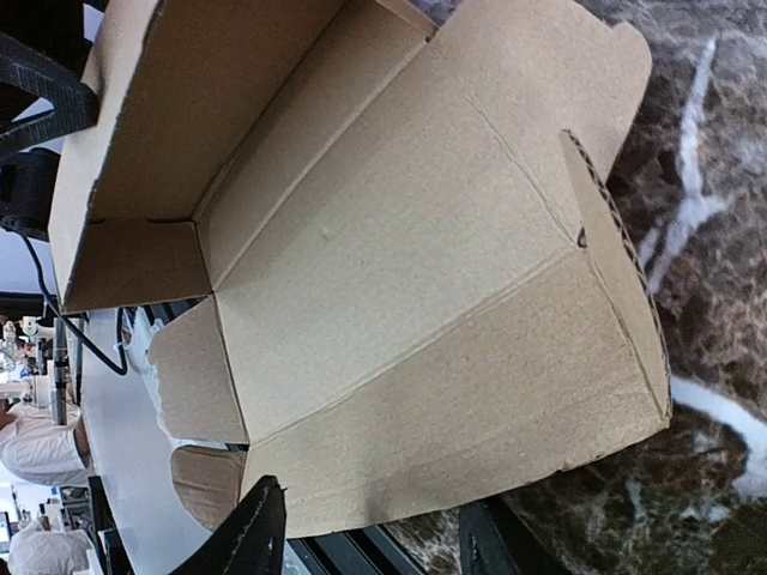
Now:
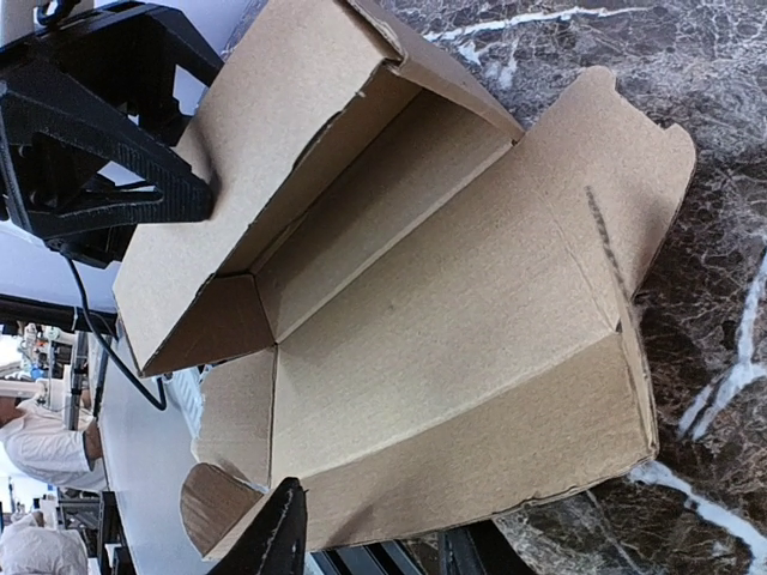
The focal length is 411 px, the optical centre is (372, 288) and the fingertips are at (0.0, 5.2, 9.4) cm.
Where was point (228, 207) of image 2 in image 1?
[105, 107]
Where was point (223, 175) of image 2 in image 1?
[105, 78]
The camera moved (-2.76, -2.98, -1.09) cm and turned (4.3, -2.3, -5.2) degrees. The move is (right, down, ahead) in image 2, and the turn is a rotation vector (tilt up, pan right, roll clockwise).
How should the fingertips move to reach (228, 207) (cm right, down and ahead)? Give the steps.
In image 1: (105, 107)
Lens distortion: too large to triangulate
Depth: about 11.7 cm
Right of the camera: about -4.3 cm
Down from the camera: about -2.4 cm
Offset = (right, down, depth) - fingertips = (-4.3, -2.4, 11.7) - (0.0, 5.2, 9.4) = (-4.3, -7.6, 2.3) cm
Between the fingers? no
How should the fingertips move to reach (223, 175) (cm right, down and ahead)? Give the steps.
In image 1: (105, 78)
Lens distortion: too large to triangulate
Depth: about 11.6 cm
Right of the camera: about -4.5 cm
Down from the camera: about -3.4 cm
Offset = (right, down, depth) - fingertips = (-4.5, -3.4, 11.6) - (0.0, 5.2, 9.4) = (-4.5, -8.6, 2.2) cm
Between the fingers? no
